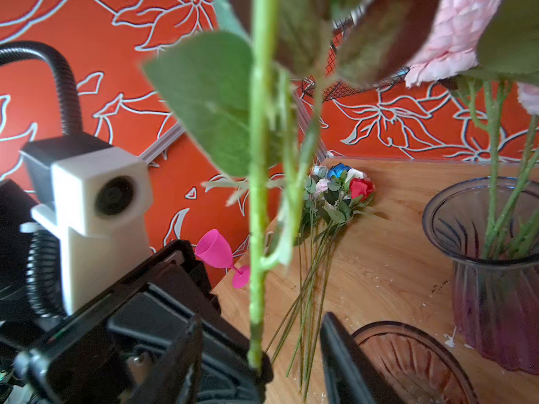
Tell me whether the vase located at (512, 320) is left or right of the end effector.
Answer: Right.
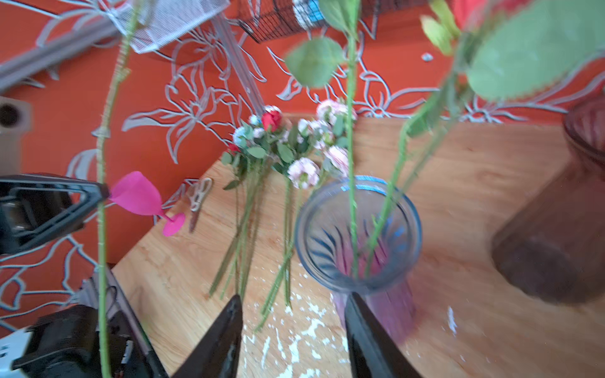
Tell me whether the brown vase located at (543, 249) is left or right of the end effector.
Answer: Right.
